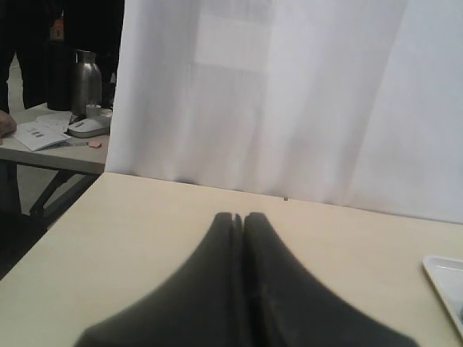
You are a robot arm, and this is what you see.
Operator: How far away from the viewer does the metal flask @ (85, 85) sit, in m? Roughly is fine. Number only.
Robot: 0.96
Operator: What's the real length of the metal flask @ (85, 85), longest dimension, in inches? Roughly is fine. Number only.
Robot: 5
